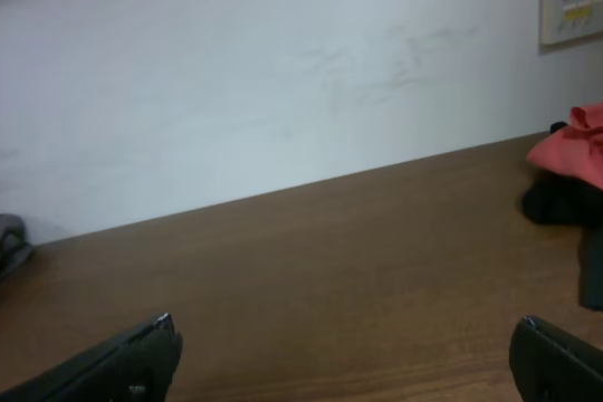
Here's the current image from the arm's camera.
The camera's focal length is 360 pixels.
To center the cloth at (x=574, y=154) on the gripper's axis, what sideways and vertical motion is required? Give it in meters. 0.276 m to the right and 0.059 m down.
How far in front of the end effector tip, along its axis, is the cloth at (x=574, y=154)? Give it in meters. About 0.349 m.
